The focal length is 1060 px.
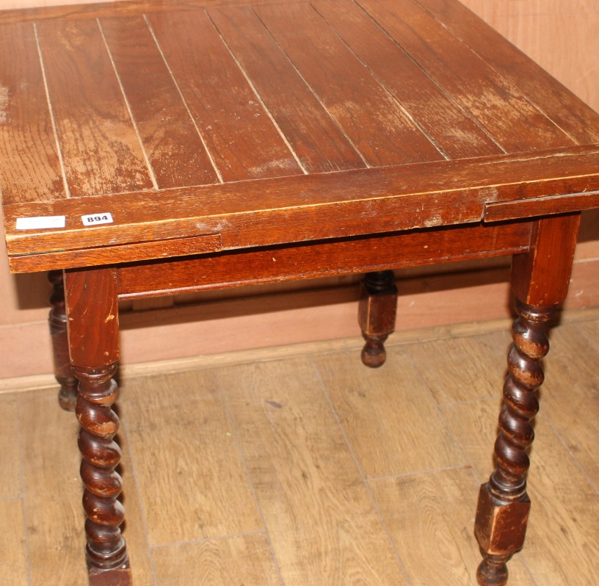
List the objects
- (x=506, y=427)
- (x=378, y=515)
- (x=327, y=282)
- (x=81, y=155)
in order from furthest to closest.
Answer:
(x=327, y=282) → (x=378, y=515) → (x=506, y=427) → (x=81, y=155)

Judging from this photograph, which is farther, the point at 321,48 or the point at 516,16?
the point at 516,16

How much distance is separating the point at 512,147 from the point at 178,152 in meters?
0.47

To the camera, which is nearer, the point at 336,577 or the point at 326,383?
the point at 336,577

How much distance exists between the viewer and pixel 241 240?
53.5 inches

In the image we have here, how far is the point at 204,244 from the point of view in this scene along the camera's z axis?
4.42 feet

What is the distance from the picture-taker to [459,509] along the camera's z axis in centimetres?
205

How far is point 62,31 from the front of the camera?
1.83 metres

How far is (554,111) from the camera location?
1613 millimetres

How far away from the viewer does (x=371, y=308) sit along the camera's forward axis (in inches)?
92.3

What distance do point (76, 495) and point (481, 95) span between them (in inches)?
43.0

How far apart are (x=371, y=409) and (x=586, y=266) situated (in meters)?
0.69

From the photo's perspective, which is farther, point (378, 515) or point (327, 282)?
point (327, 282)

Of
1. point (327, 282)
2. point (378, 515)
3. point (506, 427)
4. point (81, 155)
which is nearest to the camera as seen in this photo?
point (81, 155)

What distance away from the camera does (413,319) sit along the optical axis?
2.53 metres

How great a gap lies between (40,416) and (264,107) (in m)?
1.01

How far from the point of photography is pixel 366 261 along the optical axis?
1.51 metres

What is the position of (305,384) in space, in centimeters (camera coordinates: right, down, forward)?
(1, 21, 238)

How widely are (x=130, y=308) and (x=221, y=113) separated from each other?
0.84 meters

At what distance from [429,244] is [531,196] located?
16cm

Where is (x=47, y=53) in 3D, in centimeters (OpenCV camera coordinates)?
(-41, -39, 175)

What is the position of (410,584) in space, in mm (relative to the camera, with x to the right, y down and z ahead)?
(199, 521, 1884)

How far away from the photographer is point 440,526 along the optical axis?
201cm
